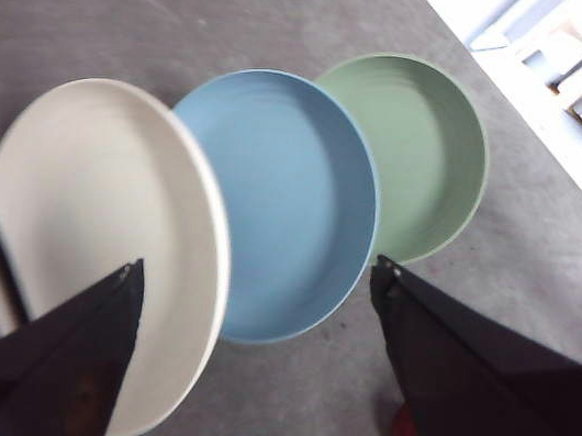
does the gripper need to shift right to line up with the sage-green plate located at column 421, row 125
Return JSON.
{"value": true}
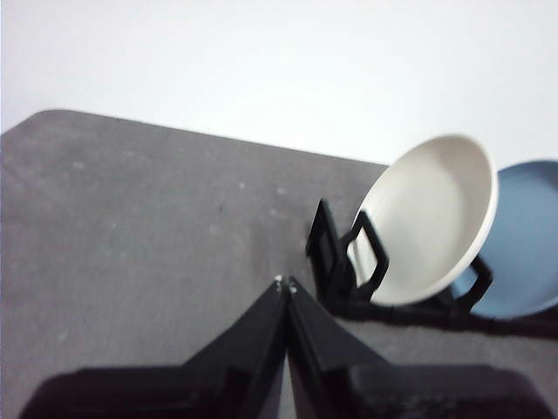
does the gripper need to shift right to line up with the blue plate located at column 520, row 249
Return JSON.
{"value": true}
